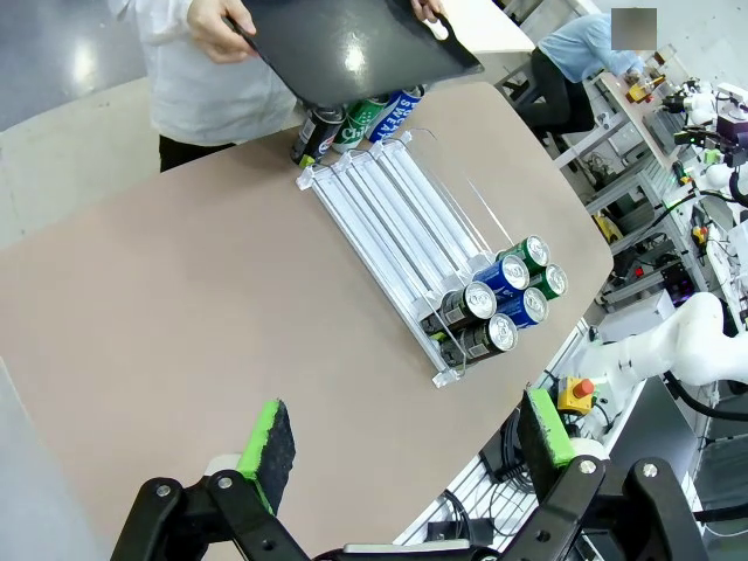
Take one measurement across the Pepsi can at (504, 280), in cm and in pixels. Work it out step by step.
Actual span ≈ 5.6 cm
Opposite edges: (494, 263), (514, 297)
Span in pixels = √((514 - 494)² + (297 - 263)²) = 39 px
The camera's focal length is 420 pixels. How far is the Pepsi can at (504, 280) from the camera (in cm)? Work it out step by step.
Depth = focal length · actual span / span in pixels = 420 · 5.6 / 39 = 60.3 cm
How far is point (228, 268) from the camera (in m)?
0.532
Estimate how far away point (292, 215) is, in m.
0.602
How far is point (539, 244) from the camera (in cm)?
61.4
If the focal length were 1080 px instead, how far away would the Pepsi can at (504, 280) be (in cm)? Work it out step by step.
Depth = focal length · actual span / span in pixels = 1080 · 5.6 / 39 = 155.1 cm
